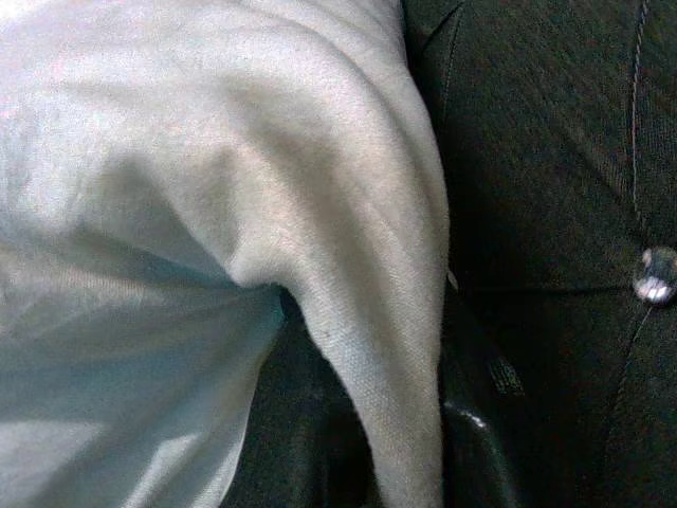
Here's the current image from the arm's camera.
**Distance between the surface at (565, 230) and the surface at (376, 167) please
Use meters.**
The real-world distance between the surface at (565, 230) and the surface at (376, 167) is approximately 0.131m.

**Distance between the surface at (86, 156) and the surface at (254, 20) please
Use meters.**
The real-world distance between the surface at (86, 156) and the surface at (254, 20) is approximately 0.052m.

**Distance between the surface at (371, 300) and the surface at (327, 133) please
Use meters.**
The real-world distance between the surface at (371, 300) and the surface at (327, 133) is approximately 0.027m.

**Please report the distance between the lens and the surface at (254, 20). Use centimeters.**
The estimated depth of the surface at (254, 20) from the camera is 9.5cm.

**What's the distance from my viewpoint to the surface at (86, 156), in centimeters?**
Measured from the camera, the surface at (86, 156) is 6.3cm away.

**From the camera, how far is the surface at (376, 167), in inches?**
The surface at (376, 167) is at a depth of 2.6in.

